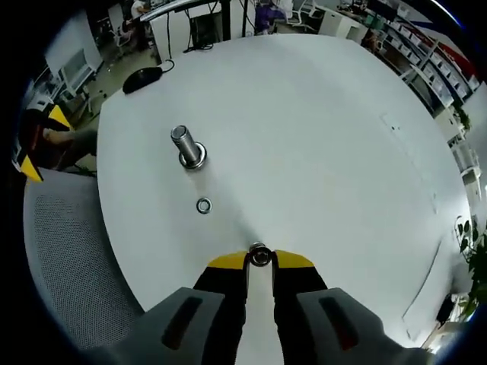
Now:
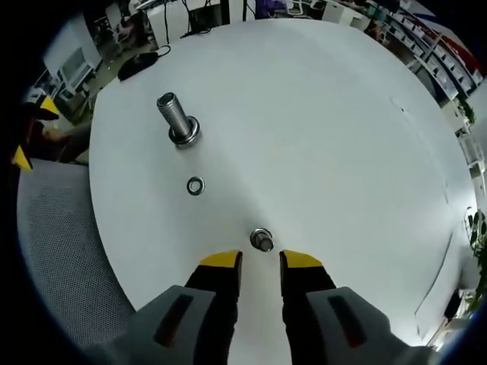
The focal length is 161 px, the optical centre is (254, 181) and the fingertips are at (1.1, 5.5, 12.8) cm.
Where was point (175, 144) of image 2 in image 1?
[184, 168]
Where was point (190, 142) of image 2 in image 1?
[199, 167]
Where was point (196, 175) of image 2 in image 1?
[204, 196]
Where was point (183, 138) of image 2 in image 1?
[192, 163]
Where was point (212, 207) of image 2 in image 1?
[218, 224]
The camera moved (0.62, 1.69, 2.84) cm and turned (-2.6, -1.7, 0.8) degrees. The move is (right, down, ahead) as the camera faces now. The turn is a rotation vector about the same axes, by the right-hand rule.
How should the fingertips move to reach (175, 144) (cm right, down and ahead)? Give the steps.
Same point in image 1: (184, 168)
Lens distortion: too large to triangulate
Estimated depth ~ 17.0 cm
Right of the camera ~ -9.4 cm
Down from the camera ~ -4.4 cm
Offset = (right, down, depth) - fingertips = (-9.4, -4.4, 17.0) - (1.1, 5.5, 12.8) = (-10.5, -9.9, 4.2) cm
Would closing now pinch that exact spot? no
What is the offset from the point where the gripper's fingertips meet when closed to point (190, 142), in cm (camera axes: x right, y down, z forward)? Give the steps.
Same point in image 1: (199, 167)
Lens distortion: too large to triangulate
Estimated depth ~ 16.0 cm
Right of the camera ~ -6.9 cm
Down from the camera ~ -4.2 cm
Offset = (right, down, depth) - fingertips = (-6.9, -4.2, 16.0) - (1.1, 5.5, 12.8) = (-8.0, -9.7, 3.2) cm
Would closing now pinch that exact spot? no
